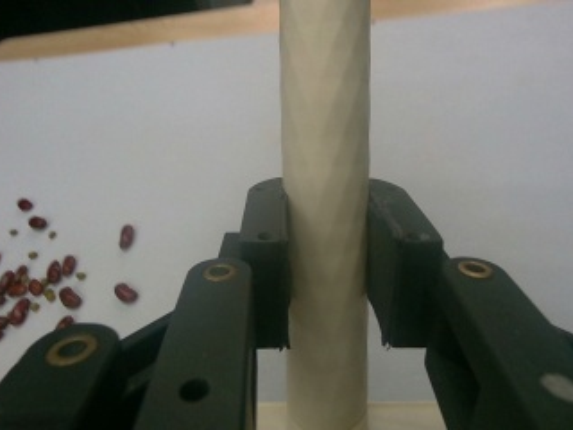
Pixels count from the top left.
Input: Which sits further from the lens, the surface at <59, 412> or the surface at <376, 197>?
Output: Seen from the camera, of the surface at <376, 197> and the surface at <59, 412> the further one is the surface at <376, 197>.
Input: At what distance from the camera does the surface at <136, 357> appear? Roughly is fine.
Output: The surface at <136, 357> sits 7 cm from the camera.
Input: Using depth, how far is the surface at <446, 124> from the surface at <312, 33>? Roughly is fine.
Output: The surface at <446, 124> and the surface at <312, 33> are 17 cm apart.
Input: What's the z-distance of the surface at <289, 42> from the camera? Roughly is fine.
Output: The surface at <289, 42> sits 9 cm from the camera.
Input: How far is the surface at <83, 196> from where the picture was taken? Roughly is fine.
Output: In camera coordinates, the surface at <83, 196> has a depth of 28 cm.
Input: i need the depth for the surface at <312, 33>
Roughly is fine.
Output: In this image, the depth of the surface at <312, 33> is roughly 8 cm.
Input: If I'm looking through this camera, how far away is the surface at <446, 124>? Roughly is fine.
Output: The estimated depth of the surface at <446, 124> from the camera is 23 cm.
